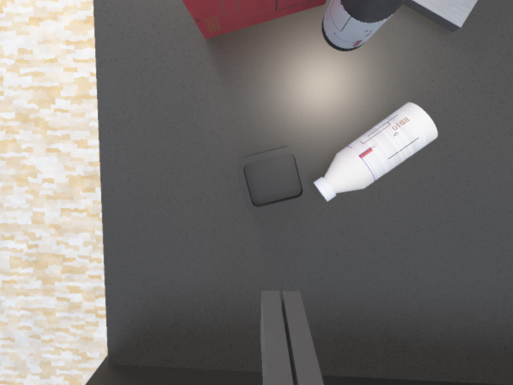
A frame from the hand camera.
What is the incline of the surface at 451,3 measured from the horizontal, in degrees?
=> 0
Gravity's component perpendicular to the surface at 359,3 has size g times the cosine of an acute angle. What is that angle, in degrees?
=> 63
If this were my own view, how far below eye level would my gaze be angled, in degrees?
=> 81
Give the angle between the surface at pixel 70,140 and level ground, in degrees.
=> 0
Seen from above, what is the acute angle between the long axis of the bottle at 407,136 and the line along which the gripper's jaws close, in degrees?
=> 37
